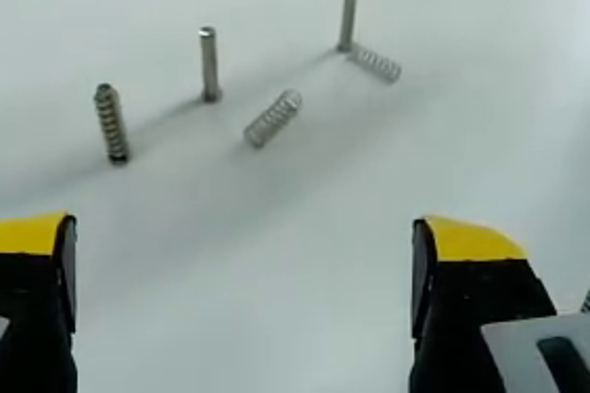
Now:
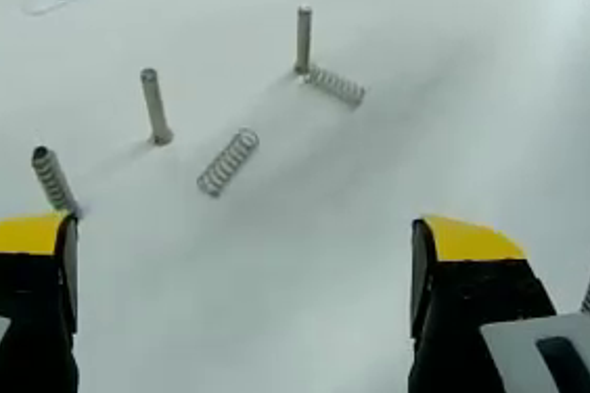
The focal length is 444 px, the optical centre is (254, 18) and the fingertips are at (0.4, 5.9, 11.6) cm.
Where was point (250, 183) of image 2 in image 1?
[292, 142]
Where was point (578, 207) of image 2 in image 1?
out of view
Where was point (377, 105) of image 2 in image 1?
[413, 84]
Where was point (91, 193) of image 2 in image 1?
[141, 140]
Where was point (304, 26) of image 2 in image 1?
[349, 4]
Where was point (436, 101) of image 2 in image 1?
[467, 88]
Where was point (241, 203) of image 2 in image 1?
[281, 161]
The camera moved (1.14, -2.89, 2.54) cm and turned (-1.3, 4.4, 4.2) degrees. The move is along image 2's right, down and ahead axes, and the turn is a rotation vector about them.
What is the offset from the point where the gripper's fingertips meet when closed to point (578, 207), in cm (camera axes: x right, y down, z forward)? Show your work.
Match in image 1: out of view, so can't triangulate
Estimated depth ≈ 21.3 cm
Right of the camera ≈ 21.2 cm
Down from the camera ≈ 12.4 cm
Offset = (right, down, depth) − fingertips = (21.2, 12.4, 21.3) − (0.4, 5.9, 11.6) = (20.8, 6.5, 9.7) cm
Would closing now pinch that exact spot? no
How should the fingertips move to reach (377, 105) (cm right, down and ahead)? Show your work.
Match in image 1: (413, 84)
Lens distortion: small
With the camera's turn undone = (413, 84) rotated by (1.3, -4.4, -4.2) degrees = (379, 62)
Parallax in y = 62 − 105 = -43 px
Pixels from centre = 62 − 18 = 44 px
Depth = (focal length × move down − pixels from centre × move ahead) / parallax = (444 × (-2.89) − 44 × 2.54) / (-43) = (-1283.16 − 111.76) / (-43) = -1394.92 / (-43) = 32.4 cm
Right of the camera ≈ 9.3 cm
Down from the camera ≈ 6.6 cm
Offset = (right, down, depth) − fingertips = (9.3, 6.6, 32.4) − (0.4, 5.9, 11.6) = (8.9, 0.7, 20.8) cm
Would closing now pinch that exact spot? no
